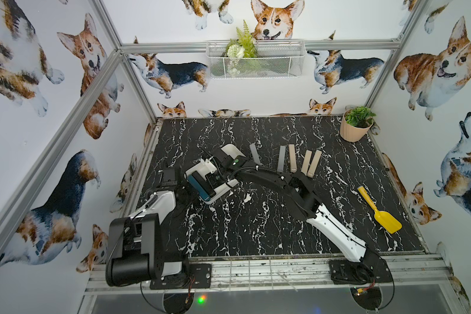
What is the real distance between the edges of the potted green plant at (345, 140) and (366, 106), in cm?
18.5
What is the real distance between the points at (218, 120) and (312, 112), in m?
0.541
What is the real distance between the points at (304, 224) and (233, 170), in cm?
27.8
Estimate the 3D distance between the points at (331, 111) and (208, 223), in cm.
89.4
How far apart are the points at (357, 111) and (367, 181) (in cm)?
32.4
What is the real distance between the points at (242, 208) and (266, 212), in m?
0.095
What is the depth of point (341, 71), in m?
1.088
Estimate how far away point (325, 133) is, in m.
1.171
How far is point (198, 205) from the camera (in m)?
0.921
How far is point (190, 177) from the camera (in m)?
0.967
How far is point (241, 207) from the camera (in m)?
0.910
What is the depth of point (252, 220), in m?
0.877
